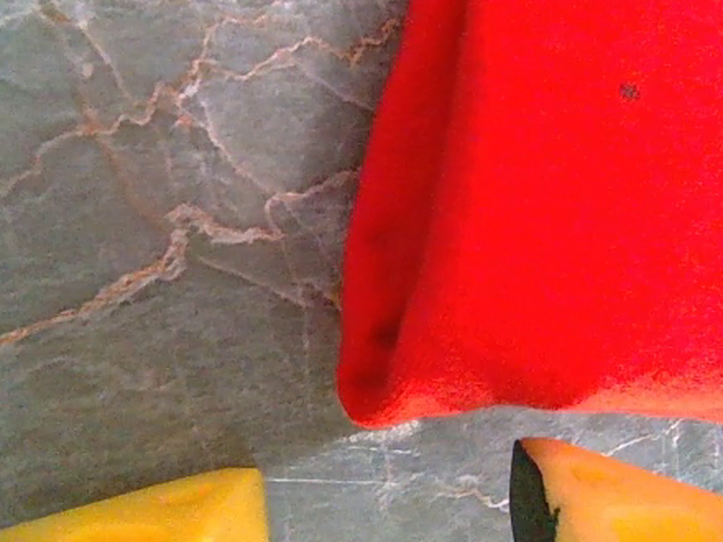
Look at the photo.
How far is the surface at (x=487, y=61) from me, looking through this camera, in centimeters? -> 7.9
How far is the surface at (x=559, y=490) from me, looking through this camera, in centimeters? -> 7.6
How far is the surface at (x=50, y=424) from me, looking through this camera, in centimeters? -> 8.1
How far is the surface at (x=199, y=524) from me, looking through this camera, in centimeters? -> 7.1
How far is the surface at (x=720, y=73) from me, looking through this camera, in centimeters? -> 8.7
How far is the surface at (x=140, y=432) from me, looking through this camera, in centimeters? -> 8.6
